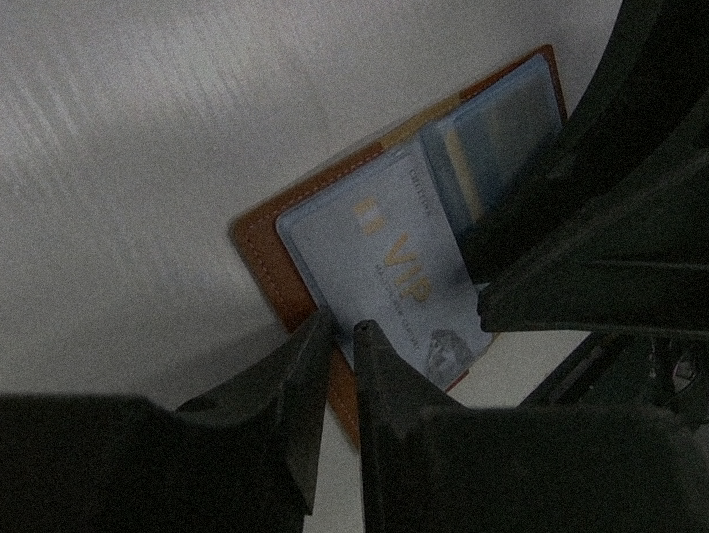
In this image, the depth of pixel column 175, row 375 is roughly 13 cm.
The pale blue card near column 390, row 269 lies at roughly 16 cm from the camera.
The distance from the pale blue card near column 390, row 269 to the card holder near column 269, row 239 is 4 cm.
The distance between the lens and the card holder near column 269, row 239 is 14 cm.
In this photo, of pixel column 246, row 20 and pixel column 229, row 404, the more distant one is pixel column 246, row 20.
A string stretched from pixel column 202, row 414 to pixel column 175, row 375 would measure 7 cm.
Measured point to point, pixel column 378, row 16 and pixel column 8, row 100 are 11 cm apart.
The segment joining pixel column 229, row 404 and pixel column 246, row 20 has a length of 11 cm.
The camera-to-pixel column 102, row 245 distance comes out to 12 cm.
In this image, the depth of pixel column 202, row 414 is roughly 7 cm.
